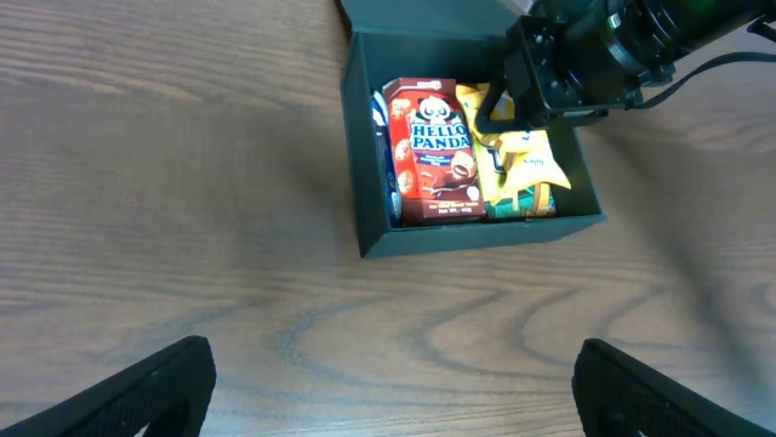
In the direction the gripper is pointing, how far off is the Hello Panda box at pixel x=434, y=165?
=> The approach depth from the fingertips to the Hello Panda box at pixel x=434, y=165 is about 26.2cm.
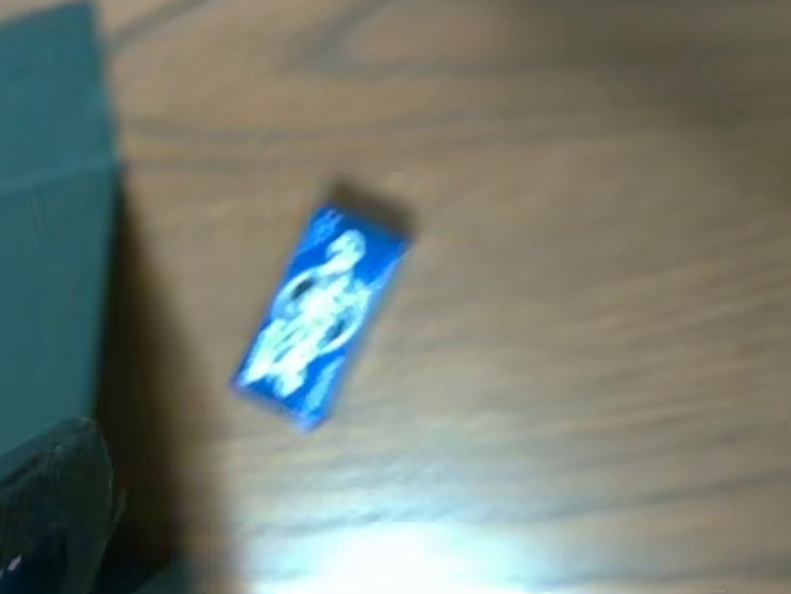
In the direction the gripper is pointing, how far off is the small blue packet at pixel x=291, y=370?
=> The approach depth from the fingertips to the small blue packet at pixel x=291, y=370 is about 14.7cm.
